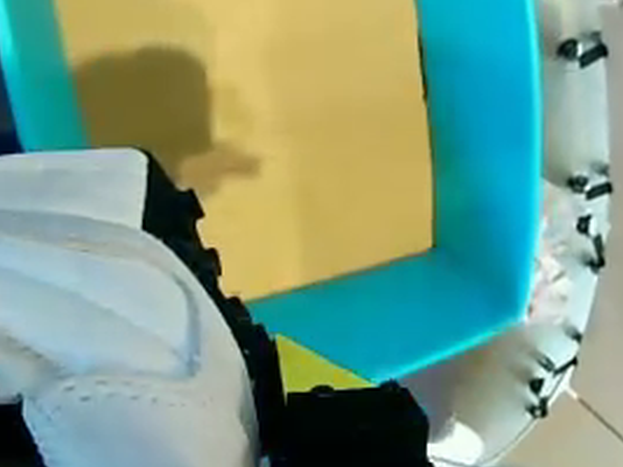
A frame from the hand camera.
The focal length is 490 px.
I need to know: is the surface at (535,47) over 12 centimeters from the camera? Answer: Yes
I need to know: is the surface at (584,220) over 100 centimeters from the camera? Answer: Yes
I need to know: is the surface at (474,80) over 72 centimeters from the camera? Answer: No
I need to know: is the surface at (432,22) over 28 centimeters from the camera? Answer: Yes
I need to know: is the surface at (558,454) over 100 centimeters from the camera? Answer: Yes
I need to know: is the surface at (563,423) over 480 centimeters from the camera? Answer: No
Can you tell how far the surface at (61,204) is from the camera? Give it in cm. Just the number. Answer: 10.7
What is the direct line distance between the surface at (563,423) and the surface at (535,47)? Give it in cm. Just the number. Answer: 226.9
